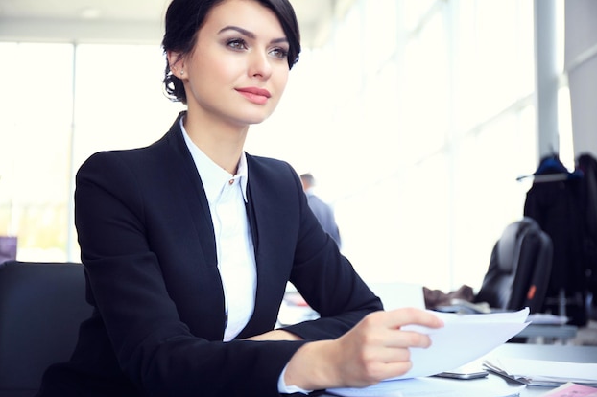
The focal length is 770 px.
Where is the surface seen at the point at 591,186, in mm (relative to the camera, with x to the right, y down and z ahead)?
(1876, -77, 4908)

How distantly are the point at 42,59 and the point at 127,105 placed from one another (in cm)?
169

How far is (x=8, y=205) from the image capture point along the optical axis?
525 inches

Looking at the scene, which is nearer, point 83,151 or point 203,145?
point 203,145

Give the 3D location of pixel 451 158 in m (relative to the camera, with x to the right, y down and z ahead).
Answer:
(1.54, -0.40, 7.71)

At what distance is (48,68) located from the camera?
1348 centimetres

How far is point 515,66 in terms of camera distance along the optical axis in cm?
657

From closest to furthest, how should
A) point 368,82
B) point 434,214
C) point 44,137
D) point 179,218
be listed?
point 179,218, point 434,214, point 368,82, point 44,137

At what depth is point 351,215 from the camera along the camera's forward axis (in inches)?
490

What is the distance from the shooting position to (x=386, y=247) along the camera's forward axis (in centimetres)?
1030

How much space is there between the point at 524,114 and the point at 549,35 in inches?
27.2

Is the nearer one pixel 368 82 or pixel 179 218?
pixel 179 218

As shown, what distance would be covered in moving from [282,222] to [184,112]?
0.90ft

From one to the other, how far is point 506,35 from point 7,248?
19.9 feet

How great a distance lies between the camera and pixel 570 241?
192 inches

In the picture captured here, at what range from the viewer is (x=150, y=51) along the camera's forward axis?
545 inches

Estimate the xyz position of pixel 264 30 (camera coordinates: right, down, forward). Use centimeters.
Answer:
(-6, -29, 131)

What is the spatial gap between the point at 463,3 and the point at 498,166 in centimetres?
186

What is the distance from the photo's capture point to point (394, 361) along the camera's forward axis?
85 centimetres

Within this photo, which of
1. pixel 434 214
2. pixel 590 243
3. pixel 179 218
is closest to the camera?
pixel 179 218

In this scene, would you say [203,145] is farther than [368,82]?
No

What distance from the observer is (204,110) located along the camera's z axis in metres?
1.34

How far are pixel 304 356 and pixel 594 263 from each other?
435 cm
